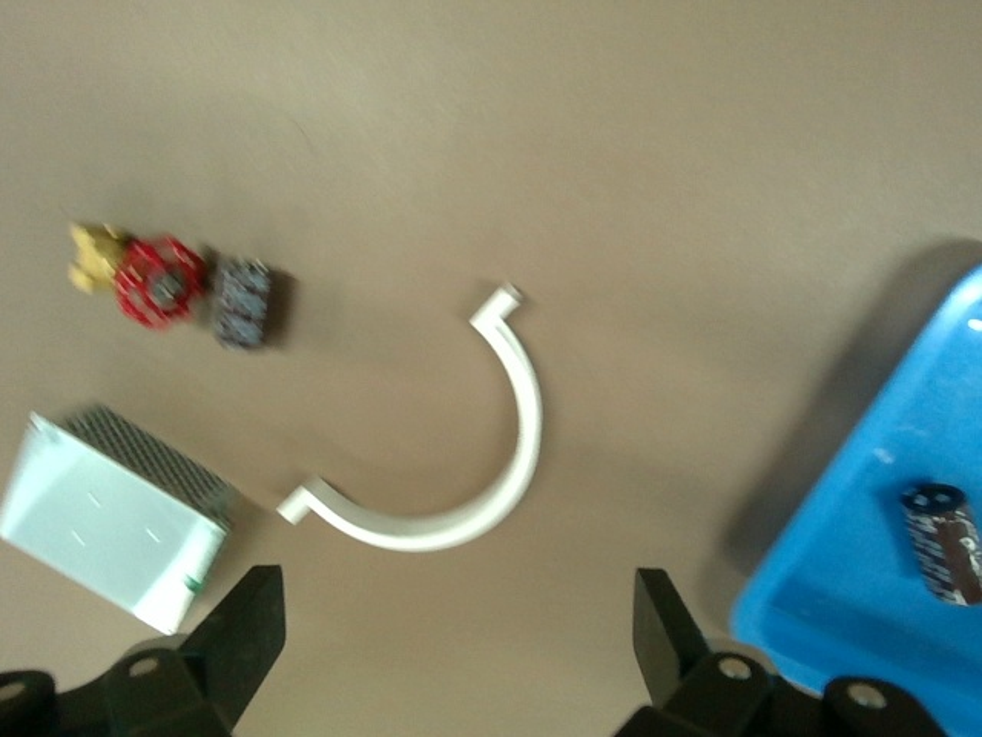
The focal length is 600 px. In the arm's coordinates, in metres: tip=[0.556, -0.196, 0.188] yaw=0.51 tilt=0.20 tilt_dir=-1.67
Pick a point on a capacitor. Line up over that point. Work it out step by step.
Capacitor: pixel (942, 528)
Where the gripper would land: (515, 398)
Error right in the picture ≈ 0.230 m
Error up in the picture ≈ -0.061 m
Picture right, in the arm's axes = (cos(yaw), sin(yaw)) = (cos(0.51), sin(0.51)) = (0.873, 0.488)
Picture up, in the arm's axes = (-sin(yaw), cos(yaw)) = (-0.488, 0.873)
Move = error right × picture right + error up × picture up = 0.230 × (0.873, 0.488) + (-0.061) × (-0.488, 0.873) = (0.231, 0.059) m
New position = tip + move = (0.556, -0.196) + (0.231, 0.059) = (0.787, -0.137) m
Distance to move = √(0.231² + 0.059²) = 0.238 m
Already lined up (within 0.02 m)? 0.238 ≥ 0.02, so no
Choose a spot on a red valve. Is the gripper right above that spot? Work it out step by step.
Red valve: pixel (161, 275)
Where the gripper would land: (515, 398)
Error right in the picture ≈ -0.188 m
Error up in the picture ≈ 0.078 m
Picture right, in the arm's axes = (cos(yaw), sin(yaw)) = (cos(0.51), sin(0.51)) = (0.873, 0.488)
Picture up, in the arm's axes = (-sin(yaw), cos(yaw)) = (-0.488, 0.873)
Move = error right × picture right + error up × picture up = -0.188 × (0.873, 0.488) + 0.078 × (-0.488, 0.873) = (-0.202, -0.024) m
New position = tip + move = (0.556, -0.196) + (-0.202, -0.024) = (0.354, -0.220) m
Distance to move = √((-0.202)² + (-0.024)²) = 0.203 m
Lined up (within 0.02 m)? 0.203 ≥ 0.02, so no
